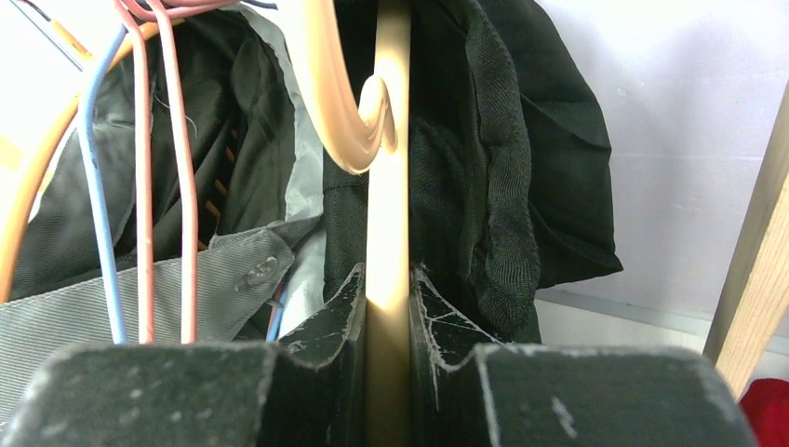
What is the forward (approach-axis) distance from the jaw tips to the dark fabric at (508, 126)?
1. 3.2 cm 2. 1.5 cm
1
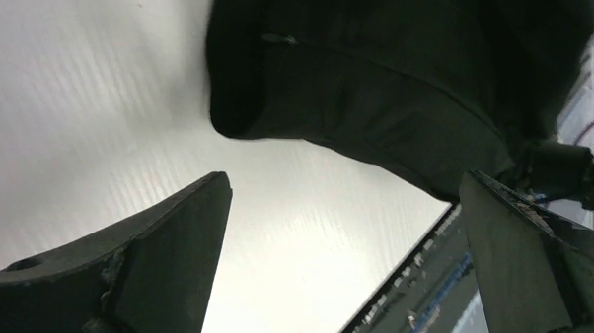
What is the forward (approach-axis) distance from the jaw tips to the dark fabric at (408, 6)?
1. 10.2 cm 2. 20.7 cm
1
